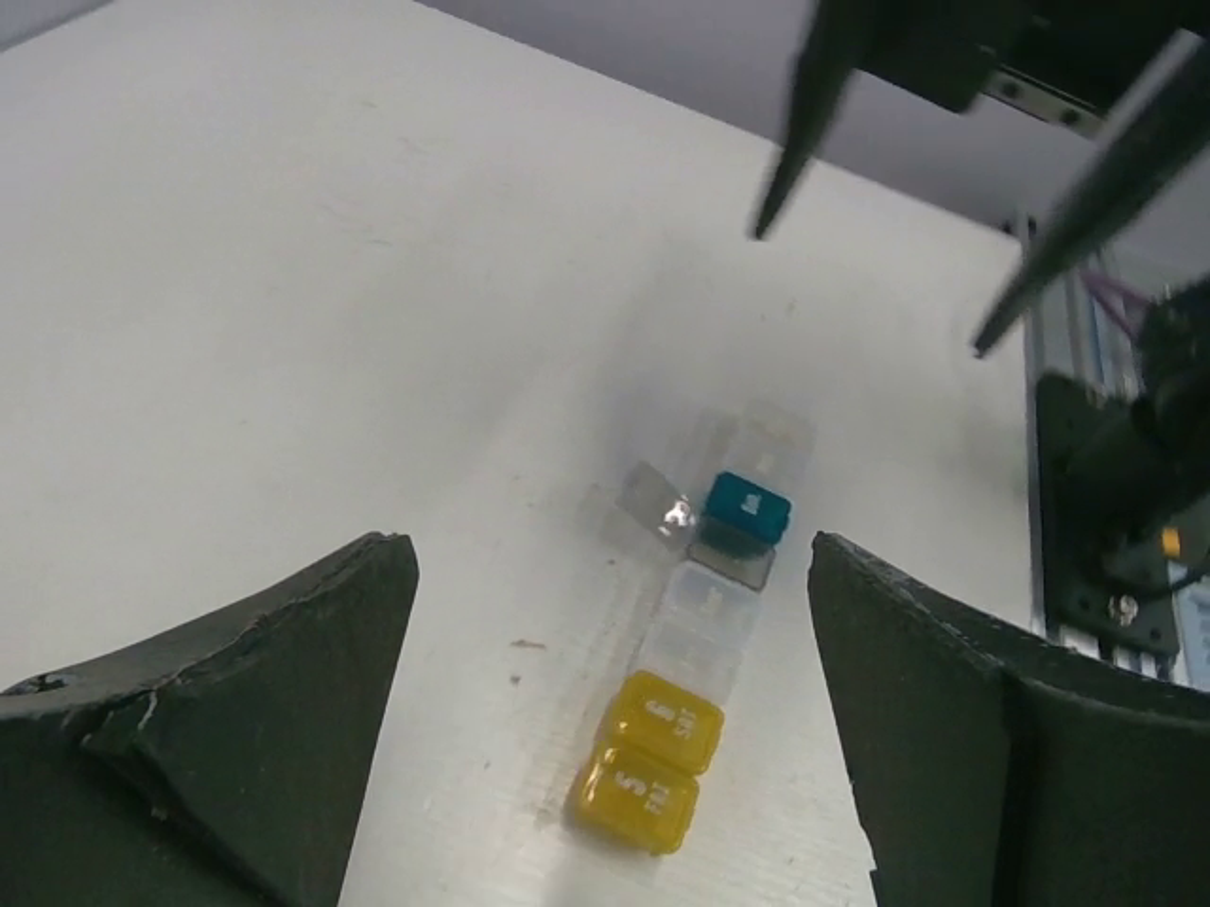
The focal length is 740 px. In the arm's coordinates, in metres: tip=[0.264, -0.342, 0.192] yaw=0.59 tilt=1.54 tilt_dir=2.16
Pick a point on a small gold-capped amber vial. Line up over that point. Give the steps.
Small gold-capped amber vial: at (628, 794)
Going straight down, the gripper lands at: (531, 783)
Offset right in the image ≈ 0.033 m
Offset up in the image ≈ -0.008 m
Image right, in the arm's axes = (cos(yaw), sin(yaw)) = (cos(0.59), sin(0.59)) = (0.831, 0.556)
Image up, in the arm's axes = (-sin(yaw), cos(yaw)) = (-0.556, 0.831)
Move = offset right · image right + offset up · image up = 0.033 · (0.831, 0.556) + (-0.008) · (-0.556, 0.831) = (0.032, 0.012) m
New position = tip + move = (0.264, -0.342) + (0.032, 0.012) = (0.296, -0.330) m
Distance to move = √(0.032² + 0.012²) = 0.034 m
Lined up before moving (within 0.02 m)? 0.034 ≥ 0.02, so no
